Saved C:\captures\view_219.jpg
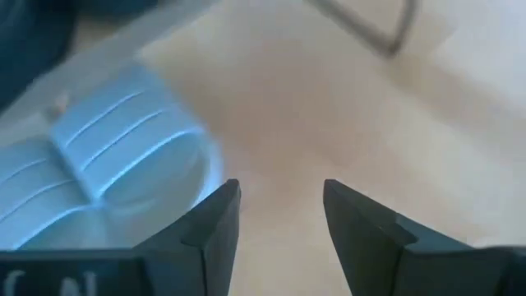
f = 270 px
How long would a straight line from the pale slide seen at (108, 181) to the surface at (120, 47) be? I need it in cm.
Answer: 19.4 centimeters
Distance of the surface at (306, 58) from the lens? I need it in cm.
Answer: 25.8 centimeters
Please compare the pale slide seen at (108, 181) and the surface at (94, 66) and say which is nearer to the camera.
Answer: the pale slide seen at (108, 181)
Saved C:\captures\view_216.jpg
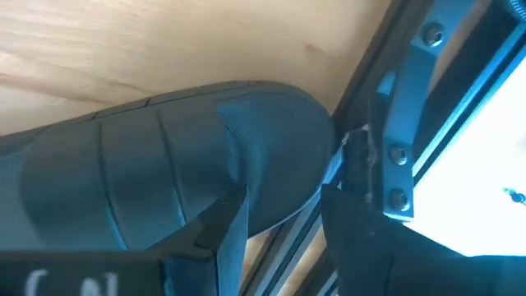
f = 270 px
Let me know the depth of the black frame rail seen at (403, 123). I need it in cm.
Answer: 12.8 centimeters
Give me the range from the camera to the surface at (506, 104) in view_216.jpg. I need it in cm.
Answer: 18.9 centimeters
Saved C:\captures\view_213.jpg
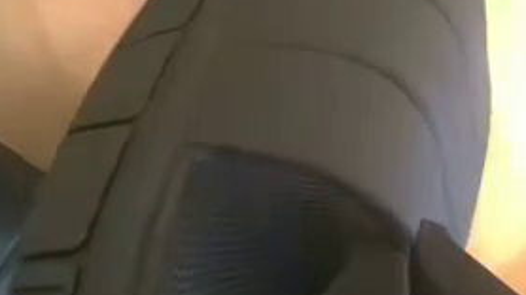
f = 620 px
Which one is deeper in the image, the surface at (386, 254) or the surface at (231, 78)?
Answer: the surface at (231, 78)
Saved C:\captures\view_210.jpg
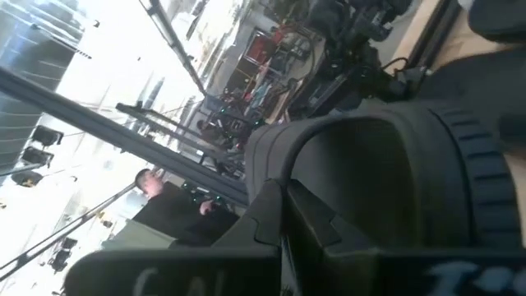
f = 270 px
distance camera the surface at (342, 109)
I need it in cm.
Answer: 67.2 centimeters
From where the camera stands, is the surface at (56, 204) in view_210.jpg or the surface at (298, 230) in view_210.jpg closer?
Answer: the surface at (298, 230) in view_210.jpg
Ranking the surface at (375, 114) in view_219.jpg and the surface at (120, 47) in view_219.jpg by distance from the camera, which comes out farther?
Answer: the surface at (120, 47) in view_219.jpg
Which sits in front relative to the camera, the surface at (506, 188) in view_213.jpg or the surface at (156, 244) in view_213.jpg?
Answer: the surface at (156, 244) in view_213.jpg
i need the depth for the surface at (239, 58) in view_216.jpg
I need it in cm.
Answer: 13.6 centimeters
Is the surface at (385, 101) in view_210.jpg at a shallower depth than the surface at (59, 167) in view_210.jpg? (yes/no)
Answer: yes
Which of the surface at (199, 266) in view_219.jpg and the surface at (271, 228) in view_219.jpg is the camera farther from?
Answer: the surface at (271, 228) in view_219.jpg
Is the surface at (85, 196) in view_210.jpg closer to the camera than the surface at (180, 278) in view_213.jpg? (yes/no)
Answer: no
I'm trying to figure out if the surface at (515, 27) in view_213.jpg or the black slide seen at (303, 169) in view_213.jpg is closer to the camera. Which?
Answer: the black slide seen at (303, 169) in view_213.jpg
